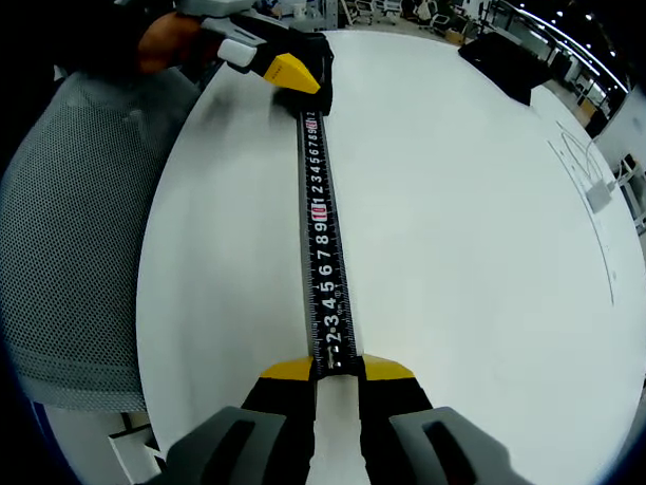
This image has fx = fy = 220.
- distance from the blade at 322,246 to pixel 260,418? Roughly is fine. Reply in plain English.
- Roughly 0.10 m in a straight line.
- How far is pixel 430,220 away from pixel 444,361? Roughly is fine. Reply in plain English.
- Roughly 0.10 m in a straight line.
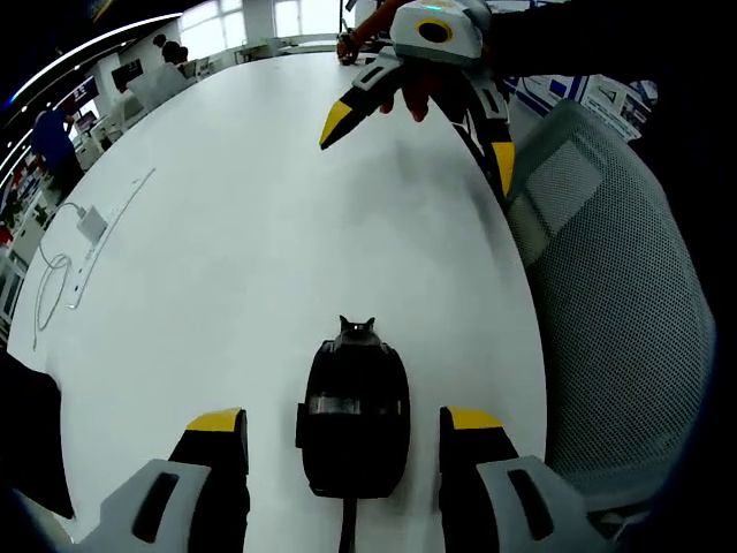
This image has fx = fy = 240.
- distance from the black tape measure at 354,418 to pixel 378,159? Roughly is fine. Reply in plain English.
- Roughly 0.31 m in a straight line.
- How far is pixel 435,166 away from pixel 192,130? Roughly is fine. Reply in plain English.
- Roughly 0.54 m in a straight line.
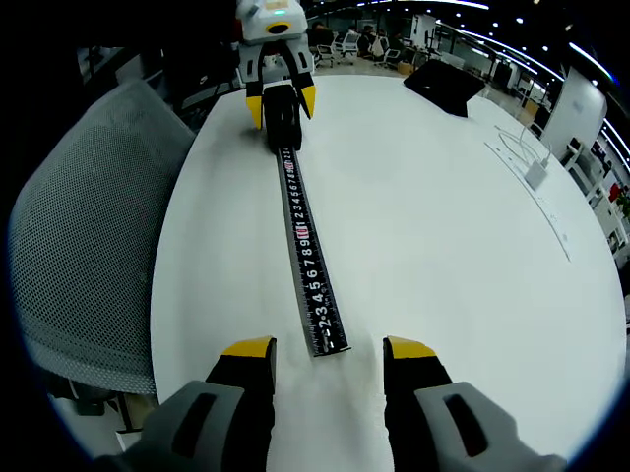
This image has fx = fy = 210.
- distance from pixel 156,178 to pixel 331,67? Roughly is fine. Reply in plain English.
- Roughly 4.45 m in a straight line.
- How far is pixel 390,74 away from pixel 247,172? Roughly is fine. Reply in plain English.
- Roughly 4.41 m in a straight line.
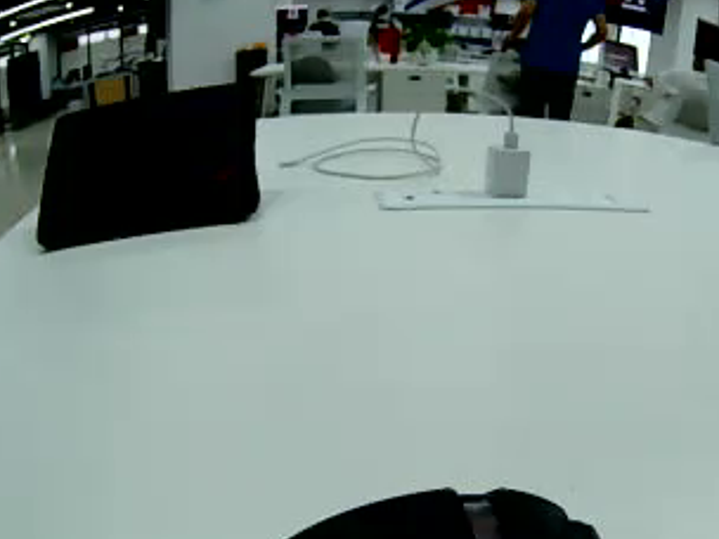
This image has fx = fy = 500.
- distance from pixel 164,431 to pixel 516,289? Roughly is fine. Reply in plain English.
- Roughly 0.23 m in a straight line.
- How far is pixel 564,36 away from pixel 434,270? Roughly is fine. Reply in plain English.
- Roughly 2.88 m in a straight line.
